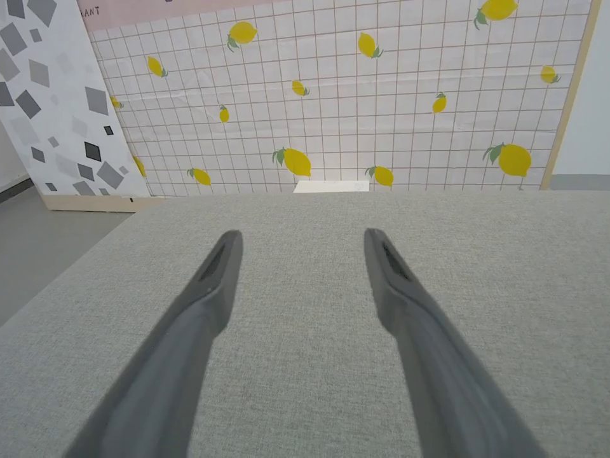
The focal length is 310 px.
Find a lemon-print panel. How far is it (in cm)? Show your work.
Position in the image: (344, 95)
Opposite edges: (118, 100), (568, 91)
Apparent size = √((568 - 118)² + (100 - 91)²) = 450 px
True size ≈ 126.4 cm
Depth = focal length × true size / apparent size = 310 × 126.4 / 450 = 87.1 cm
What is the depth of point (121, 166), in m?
1.154
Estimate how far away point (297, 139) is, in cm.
94.5
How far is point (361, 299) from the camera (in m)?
0.244
